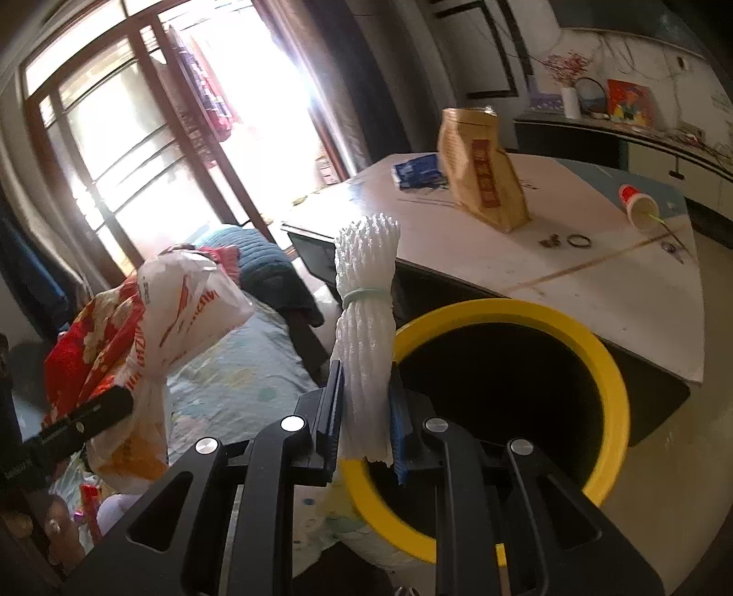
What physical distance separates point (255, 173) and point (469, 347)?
244.1 cm

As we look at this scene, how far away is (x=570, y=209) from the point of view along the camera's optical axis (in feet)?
1.59

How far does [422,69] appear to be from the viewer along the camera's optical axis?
56.18 inches

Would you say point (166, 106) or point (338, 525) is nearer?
point (338, 525)

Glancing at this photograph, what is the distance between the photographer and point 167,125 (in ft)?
3.61

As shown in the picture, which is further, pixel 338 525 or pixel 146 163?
pixel 146 163

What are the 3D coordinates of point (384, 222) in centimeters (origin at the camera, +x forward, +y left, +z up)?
(15.7, -1.2, 4.6)

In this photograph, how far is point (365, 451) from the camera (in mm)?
96

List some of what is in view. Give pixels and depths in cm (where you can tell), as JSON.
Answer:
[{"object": "yellow bin", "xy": [615, 389]}, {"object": "pale green elastic band", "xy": [363, 291]}, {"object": "upright tan paper pouch", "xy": [484, 168], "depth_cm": 44.7}]

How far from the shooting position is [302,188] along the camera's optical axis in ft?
9.16

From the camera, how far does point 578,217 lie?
0.46 meters

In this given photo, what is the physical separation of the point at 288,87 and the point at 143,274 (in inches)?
100.51

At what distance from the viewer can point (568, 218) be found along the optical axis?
467 mm

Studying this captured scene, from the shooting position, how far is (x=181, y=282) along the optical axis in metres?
0.14

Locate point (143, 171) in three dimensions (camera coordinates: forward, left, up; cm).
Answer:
(114.6, 131.2, 77.6)

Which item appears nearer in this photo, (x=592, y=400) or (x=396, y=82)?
(x=592, y=400)

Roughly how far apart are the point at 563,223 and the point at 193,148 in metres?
1.77

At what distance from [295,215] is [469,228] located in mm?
774
